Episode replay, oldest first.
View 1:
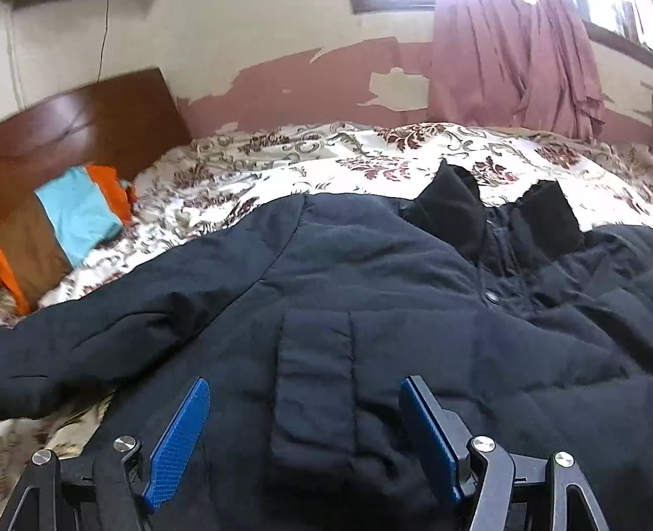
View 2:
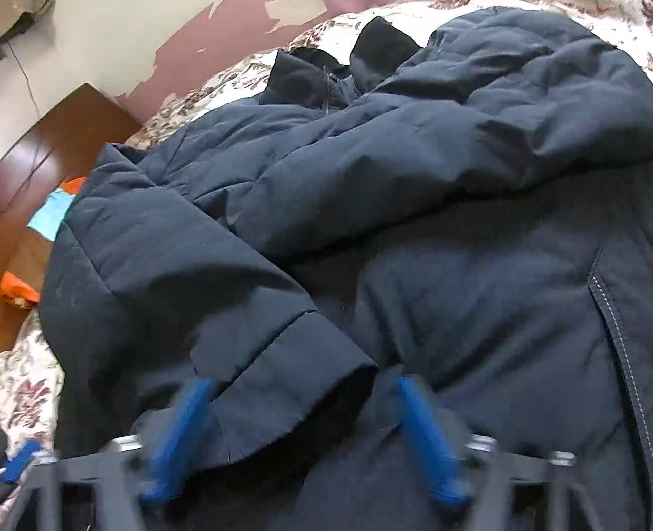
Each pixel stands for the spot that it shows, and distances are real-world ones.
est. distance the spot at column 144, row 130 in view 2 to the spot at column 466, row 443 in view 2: 1.483 m.
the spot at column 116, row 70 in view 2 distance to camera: 1.078 m.
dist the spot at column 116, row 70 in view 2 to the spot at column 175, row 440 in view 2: 1.769 m.
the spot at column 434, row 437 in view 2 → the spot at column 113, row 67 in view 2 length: 1.808 m.
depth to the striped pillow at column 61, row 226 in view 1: 0.573 m.
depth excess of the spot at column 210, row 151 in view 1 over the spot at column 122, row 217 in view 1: 0.322 m.
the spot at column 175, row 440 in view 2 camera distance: 0.062 m.
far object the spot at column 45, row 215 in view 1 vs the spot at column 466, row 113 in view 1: The spot at column 466, row 113 in view 1.
